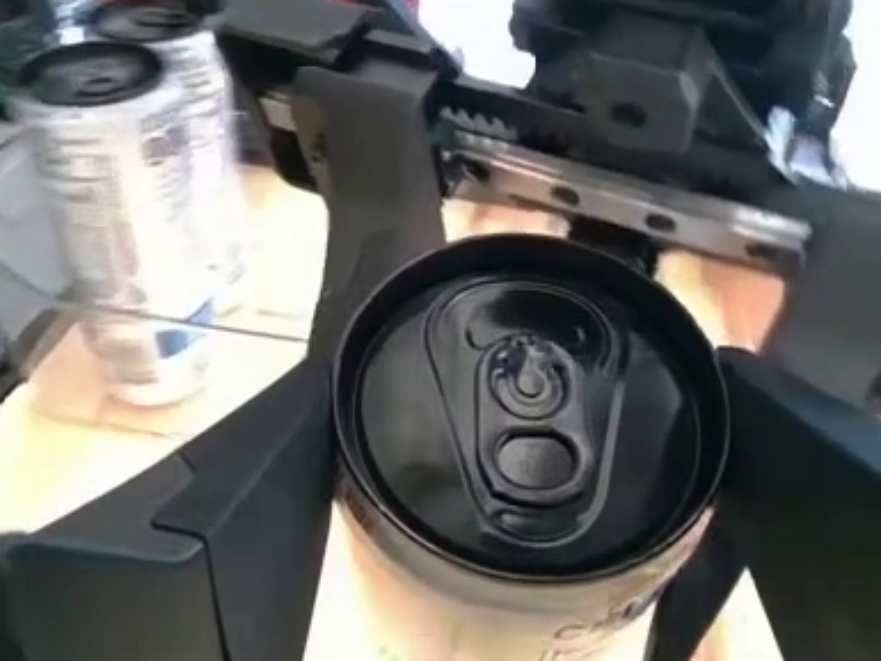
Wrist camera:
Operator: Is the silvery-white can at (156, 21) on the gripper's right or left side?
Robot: left
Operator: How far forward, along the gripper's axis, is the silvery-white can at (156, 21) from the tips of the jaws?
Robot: 23.6 centimeters
